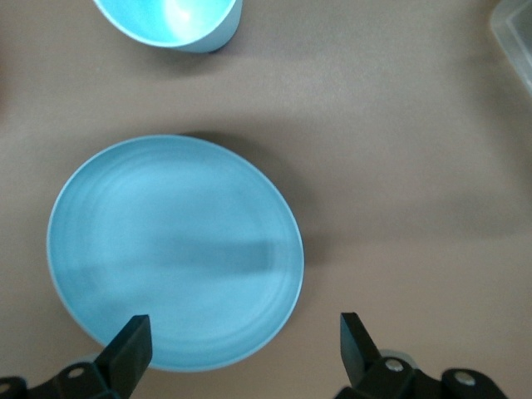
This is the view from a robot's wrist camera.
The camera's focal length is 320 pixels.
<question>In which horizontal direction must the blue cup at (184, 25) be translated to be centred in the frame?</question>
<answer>right</answer>
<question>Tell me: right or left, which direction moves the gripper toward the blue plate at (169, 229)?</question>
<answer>left</answer>
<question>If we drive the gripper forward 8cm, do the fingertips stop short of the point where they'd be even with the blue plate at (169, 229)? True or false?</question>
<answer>True.</answer>
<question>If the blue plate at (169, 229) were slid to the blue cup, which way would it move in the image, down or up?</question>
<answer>up</answer>
